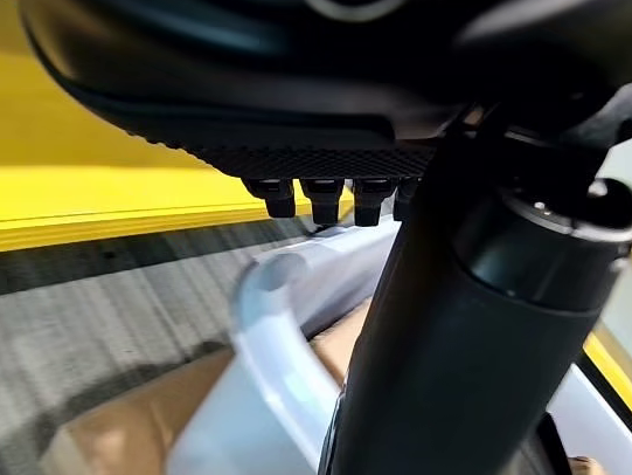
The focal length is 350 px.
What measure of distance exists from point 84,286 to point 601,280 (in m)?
0.707

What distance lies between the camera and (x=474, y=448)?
3.19 inches

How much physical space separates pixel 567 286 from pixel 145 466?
0.444m

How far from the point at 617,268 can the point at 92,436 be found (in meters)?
0.453

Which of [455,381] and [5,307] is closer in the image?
[455,381]

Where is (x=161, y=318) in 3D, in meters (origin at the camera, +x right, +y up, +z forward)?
(-0.273, -0.145, 0.651)

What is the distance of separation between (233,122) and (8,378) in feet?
1.993

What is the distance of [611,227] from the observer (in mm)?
62

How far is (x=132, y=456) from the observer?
372 millimetres

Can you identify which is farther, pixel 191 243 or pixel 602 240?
pixel 191 243

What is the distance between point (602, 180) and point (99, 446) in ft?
1.500

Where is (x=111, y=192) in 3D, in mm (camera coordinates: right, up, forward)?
(-276, 60, 509)

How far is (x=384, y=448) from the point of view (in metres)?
0.091

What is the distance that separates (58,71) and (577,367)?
0.622 metres

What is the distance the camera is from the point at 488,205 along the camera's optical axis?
66mm

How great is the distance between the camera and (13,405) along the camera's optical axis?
1.563 ft

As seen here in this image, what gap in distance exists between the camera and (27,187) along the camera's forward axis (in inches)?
17.51

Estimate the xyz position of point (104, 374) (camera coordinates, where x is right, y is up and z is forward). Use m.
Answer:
(-0.314, -0.206, 0.551)

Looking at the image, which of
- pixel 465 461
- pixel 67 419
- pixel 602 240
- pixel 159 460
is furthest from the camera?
pixel 67 419

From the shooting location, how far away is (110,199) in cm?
50.1

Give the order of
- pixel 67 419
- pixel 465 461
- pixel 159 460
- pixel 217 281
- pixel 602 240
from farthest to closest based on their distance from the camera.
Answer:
pixel 217 281 → pixel 67 419 → pixel 159 460 → pixel 465 461 → pixel 602 240

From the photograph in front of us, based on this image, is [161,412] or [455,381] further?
[161,412]

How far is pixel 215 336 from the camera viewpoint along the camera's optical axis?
690 mm
